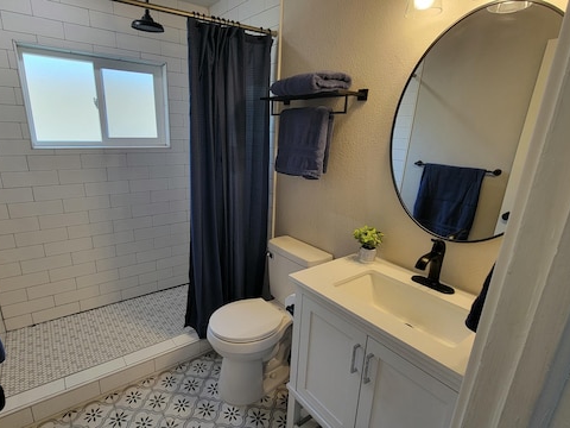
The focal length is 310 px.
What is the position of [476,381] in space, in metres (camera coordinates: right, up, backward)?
(0.24, -0.21, -0.41)

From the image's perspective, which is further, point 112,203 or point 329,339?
point 112,203

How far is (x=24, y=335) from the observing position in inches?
80.6

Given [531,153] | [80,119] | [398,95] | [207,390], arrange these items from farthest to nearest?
[80,119] > [207,390] > [398,95] > [531,153]

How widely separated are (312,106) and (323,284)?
3.37 ft

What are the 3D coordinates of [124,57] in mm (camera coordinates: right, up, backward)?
(-1156, 1118, -2134)

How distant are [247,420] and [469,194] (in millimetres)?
1568

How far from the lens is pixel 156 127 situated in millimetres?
2464

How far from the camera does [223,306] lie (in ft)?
6.24

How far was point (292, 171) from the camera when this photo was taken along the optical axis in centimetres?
176

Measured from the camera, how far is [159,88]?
2.39 meters

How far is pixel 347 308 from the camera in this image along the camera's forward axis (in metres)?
1.15

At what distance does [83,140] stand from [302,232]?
1.73 metres

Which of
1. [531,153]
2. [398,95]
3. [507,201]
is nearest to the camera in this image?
[531,153]

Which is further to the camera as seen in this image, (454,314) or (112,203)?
(112,203)

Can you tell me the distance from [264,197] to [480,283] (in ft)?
4.20

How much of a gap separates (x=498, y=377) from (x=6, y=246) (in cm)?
262

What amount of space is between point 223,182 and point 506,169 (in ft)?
4.60

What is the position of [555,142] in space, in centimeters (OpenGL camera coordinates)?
(27, 7, -32)

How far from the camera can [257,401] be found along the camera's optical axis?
1767 mm

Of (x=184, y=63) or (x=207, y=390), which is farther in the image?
(x=184, y=63)

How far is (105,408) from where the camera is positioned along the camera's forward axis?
5.45 feet

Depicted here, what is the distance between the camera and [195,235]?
73.4 inches
